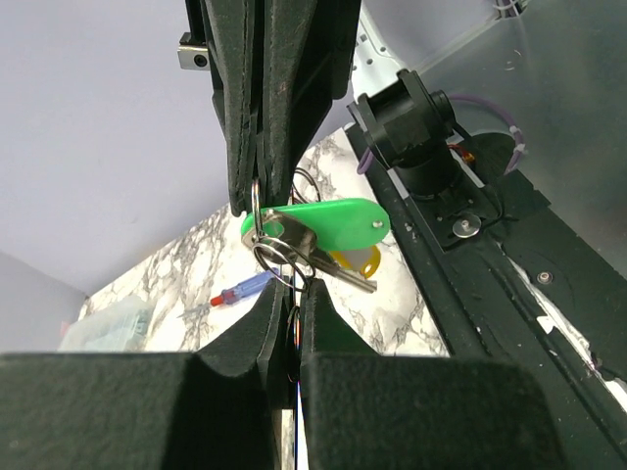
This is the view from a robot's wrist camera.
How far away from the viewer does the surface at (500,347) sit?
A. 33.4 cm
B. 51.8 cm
A. 33.4 cm
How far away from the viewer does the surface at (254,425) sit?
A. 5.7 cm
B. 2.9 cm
A. 5.7 cm
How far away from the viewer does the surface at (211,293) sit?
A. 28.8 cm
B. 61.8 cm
B. 61.8 cm
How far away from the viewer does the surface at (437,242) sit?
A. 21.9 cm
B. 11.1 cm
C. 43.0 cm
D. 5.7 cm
C. 43.0 cm
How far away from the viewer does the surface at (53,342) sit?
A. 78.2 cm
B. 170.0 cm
A. 78.2 cm
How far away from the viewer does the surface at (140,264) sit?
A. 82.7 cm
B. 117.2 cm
A. 82.7 cm
